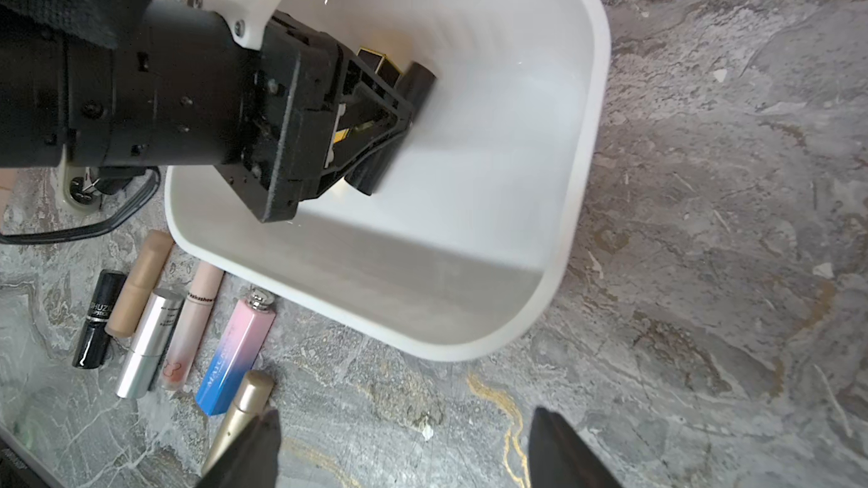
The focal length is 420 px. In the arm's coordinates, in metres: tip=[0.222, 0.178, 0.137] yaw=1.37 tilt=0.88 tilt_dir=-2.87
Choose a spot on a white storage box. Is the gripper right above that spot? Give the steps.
White storage box: at (430, 263)
Going straight down, the gripper lands at: (537, 384)
Offset right in the image ≈ -0.055 m
Offset up in the image ≈ 0.057 m
Image right, in the arm's axes = (cos(yaw), sin(yaw)) = (cos(1.37), sin(1.37)) = (0.199, 0.980)
Image up, in the arm's axes = (-sin(yaw), cos(yaw)) = (-0.980, 0.199)
Move = offset right × image right + offset up × image up = -0.055 × (0.199, 0.980) + 0.057 × (-0.980, 0.199) = (-0.067, -0.043) m
Target = tip + move = (0.222, 0.178) + (-0.067, -0.043) = (0.155, 0.135) m
Length of the move = √((-0.067)² + (-0.043)²) = 0.080 m
Lined up (within 0.02 m)? 0.080 ≥ 0.02, so no
